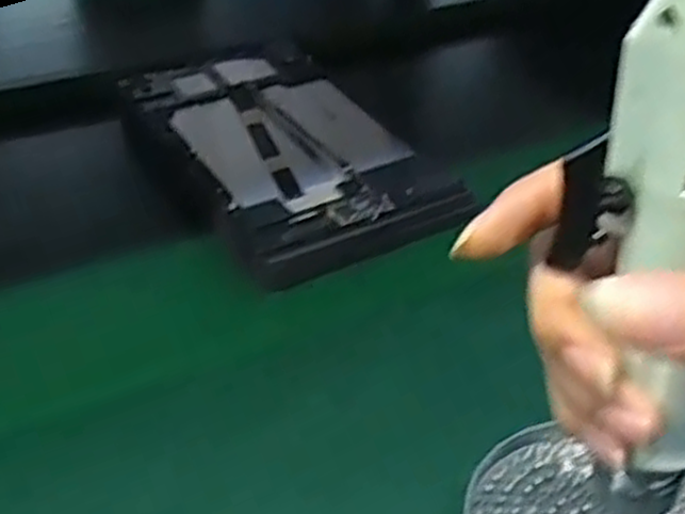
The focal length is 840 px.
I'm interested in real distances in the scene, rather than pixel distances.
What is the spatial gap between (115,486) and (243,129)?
26.5cm

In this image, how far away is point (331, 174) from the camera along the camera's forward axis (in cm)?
53.4

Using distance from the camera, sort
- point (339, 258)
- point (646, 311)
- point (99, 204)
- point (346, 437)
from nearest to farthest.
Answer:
point (646, 311), point (346, 437), point (339, 258), point (99, 204)

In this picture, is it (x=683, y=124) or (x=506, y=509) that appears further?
(x=506, y=509)

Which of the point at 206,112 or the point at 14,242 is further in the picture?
the point at 14,242

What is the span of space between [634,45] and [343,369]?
291mm

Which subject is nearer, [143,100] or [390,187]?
[390,187]

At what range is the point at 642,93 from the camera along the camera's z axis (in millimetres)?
188

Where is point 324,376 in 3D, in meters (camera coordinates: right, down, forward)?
(-0.010, 0.064, 0.447)

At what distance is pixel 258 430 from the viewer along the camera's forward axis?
0.436 m

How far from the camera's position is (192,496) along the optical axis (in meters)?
0.414

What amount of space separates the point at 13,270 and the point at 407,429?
0.714 metres

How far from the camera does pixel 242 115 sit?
1.934 feet

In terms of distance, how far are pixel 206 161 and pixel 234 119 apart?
0.061 meters

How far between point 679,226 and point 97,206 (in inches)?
36.10

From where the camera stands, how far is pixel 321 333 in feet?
1.497

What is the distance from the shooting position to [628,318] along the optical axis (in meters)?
0.169

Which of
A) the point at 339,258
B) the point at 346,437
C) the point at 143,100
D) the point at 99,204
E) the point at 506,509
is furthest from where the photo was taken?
the point at 99,204

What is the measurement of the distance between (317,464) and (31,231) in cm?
73.5

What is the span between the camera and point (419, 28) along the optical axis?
3.959ft

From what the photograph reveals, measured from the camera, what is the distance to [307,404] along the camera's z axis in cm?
44.2

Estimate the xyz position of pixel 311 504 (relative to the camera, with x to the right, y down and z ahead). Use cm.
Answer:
(-1.6, 12.4, 42.0)

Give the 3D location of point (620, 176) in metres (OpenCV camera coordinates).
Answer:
(0.066, -0.019, 0.203)
